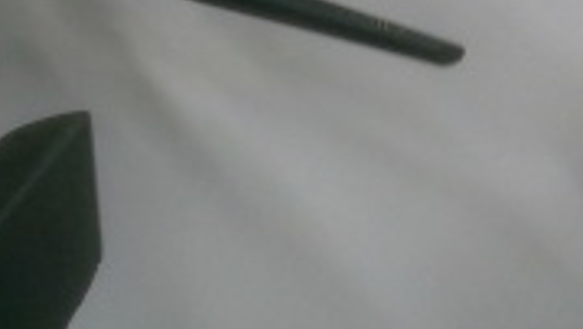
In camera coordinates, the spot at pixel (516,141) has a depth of 27 cm.
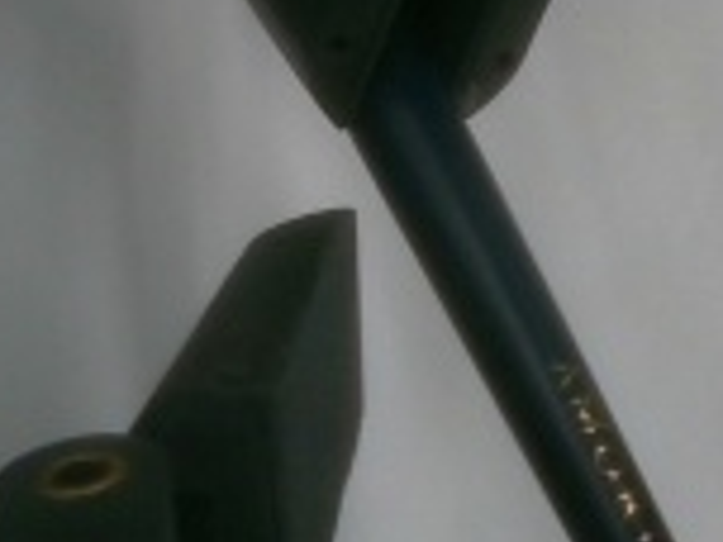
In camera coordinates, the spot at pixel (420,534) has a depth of 17 cm.
